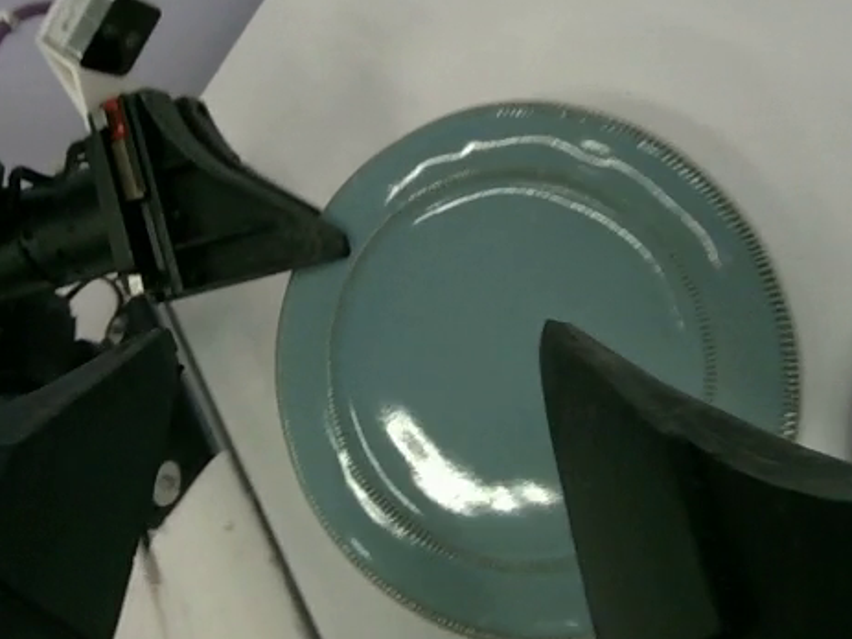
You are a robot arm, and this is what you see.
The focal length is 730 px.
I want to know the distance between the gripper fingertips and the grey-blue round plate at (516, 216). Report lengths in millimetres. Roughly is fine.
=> 213 mm.
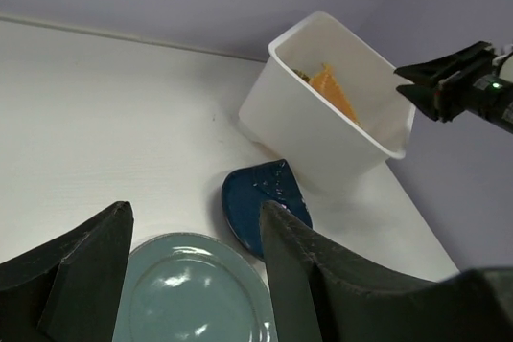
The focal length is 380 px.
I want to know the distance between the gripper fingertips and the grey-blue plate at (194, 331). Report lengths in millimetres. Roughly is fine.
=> 331 mm.
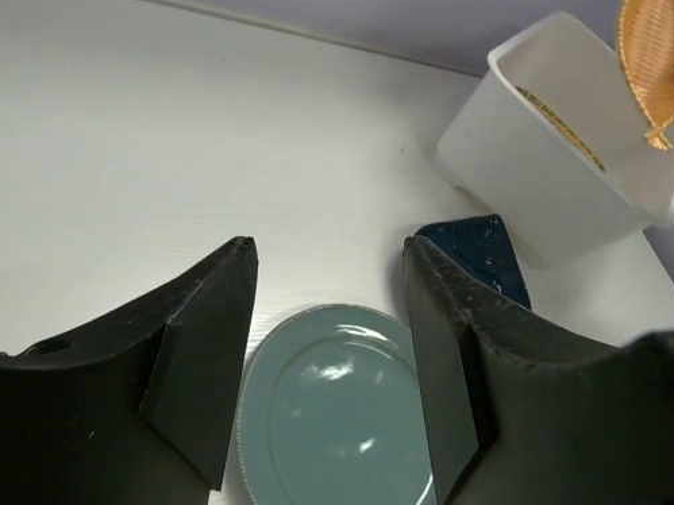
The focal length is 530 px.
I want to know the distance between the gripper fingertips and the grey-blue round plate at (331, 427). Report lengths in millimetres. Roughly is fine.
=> 333 mm.
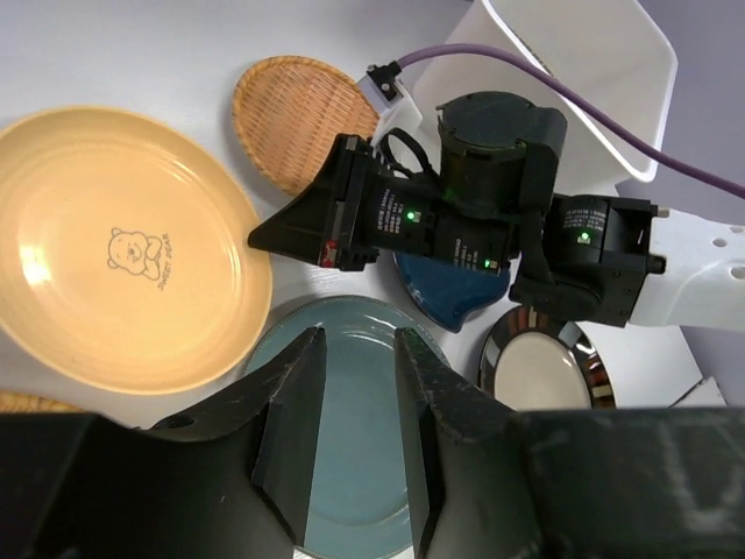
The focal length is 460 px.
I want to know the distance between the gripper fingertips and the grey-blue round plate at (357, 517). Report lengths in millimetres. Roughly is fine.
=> 278 mm.
